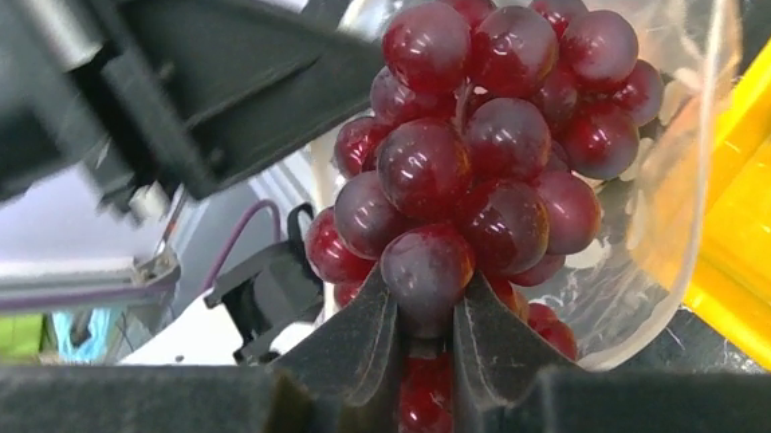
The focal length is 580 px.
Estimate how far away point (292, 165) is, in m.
0.571
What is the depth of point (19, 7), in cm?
14.0
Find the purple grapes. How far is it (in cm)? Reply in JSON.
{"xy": [483, 150], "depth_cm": 12.7}
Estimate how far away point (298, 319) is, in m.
0.358
